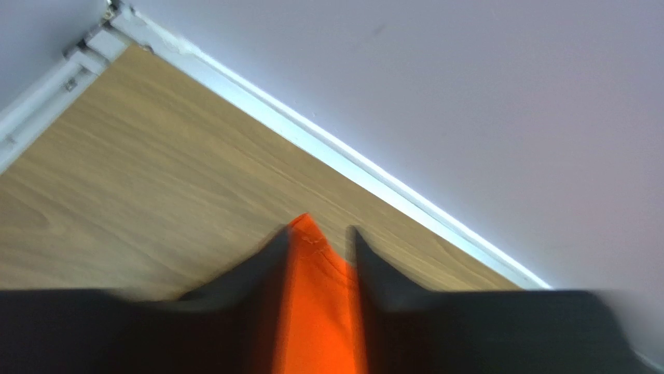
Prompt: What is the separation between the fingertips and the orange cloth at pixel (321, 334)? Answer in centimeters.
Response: 16.6 cm

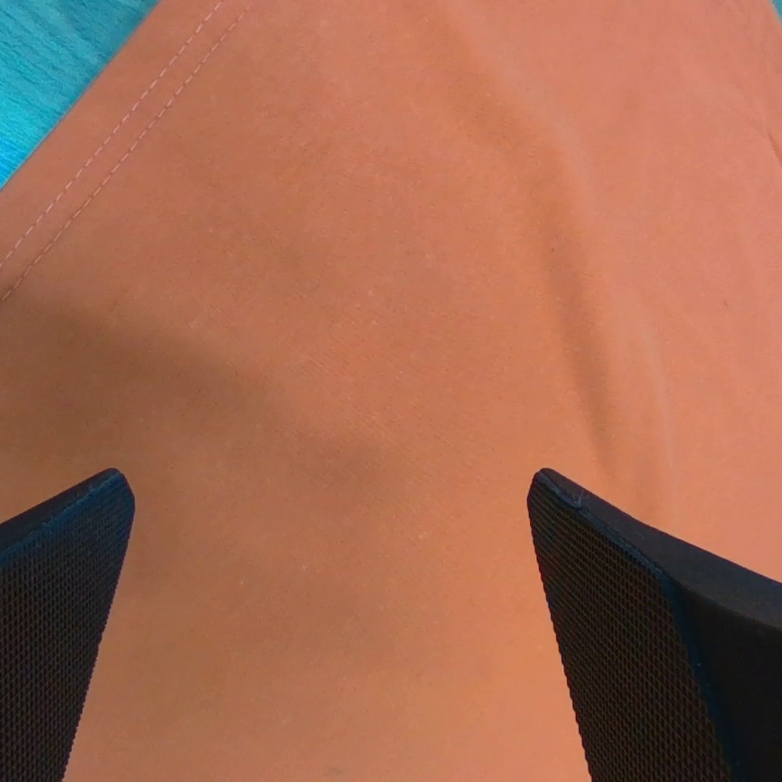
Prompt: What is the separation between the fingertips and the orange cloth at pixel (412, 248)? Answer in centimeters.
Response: 10.8 cm

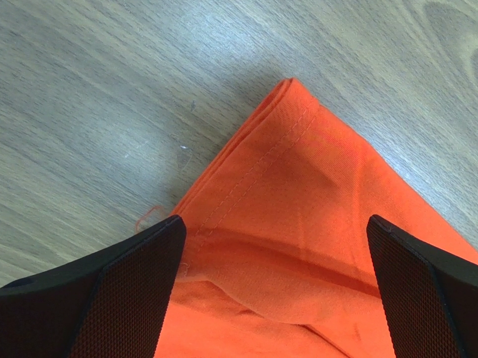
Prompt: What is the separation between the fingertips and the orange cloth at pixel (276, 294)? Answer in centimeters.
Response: 5.2 cm

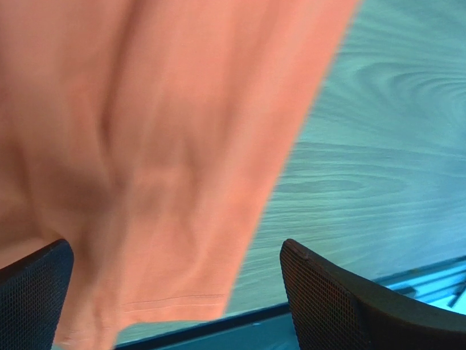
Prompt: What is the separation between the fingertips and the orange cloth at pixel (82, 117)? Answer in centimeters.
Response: 6.3 cm

